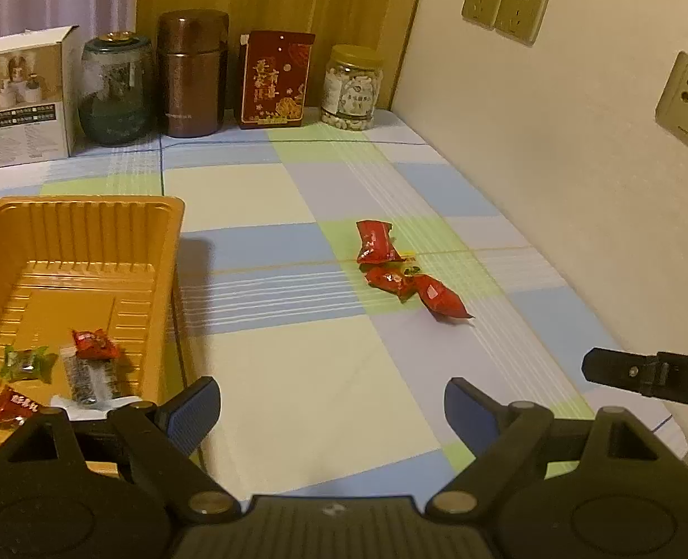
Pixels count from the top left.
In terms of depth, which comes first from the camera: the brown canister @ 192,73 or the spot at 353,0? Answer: the brown canister @ 192,73
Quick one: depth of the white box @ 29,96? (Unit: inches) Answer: around 16.0in
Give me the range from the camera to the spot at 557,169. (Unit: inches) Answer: around 19.2in
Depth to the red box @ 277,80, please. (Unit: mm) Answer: around 597mm
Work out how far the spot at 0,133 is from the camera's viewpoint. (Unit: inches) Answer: around 16.4in
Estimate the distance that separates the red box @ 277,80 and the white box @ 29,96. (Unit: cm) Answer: around 38.1cm
